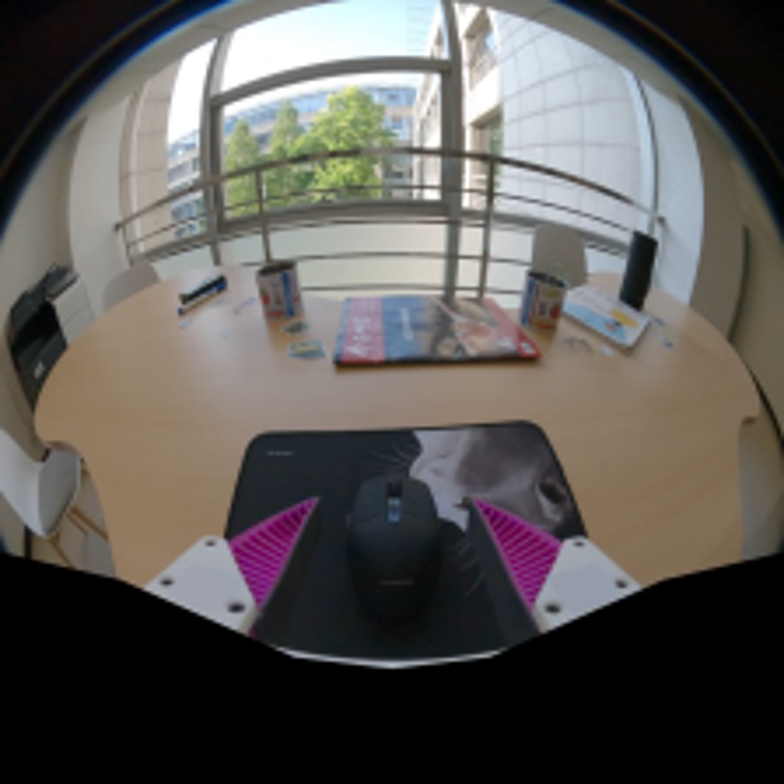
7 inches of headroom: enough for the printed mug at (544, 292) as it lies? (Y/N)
Y

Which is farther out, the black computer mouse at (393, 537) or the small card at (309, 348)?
the small card

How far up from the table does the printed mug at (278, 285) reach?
about 3.3 inches

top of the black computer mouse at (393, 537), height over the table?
about 1.6 inches

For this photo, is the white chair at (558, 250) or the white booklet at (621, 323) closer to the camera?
the white booklet

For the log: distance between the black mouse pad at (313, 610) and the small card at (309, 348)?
about 13.0 inches

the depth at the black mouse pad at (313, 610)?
about 6.4 inches

